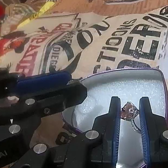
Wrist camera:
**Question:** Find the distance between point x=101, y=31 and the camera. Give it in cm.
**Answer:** 28.3 cm.

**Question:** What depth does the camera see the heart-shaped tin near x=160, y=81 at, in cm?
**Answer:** 13.4 cm.

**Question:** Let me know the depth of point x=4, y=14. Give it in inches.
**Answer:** 36.6 in.

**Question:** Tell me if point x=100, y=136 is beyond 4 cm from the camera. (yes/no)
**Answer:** Yes.

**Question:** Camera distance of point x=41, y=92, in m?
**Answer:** 0.122 m.

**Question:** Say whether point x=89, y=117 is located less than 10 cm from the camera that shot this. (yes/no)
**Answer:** No.

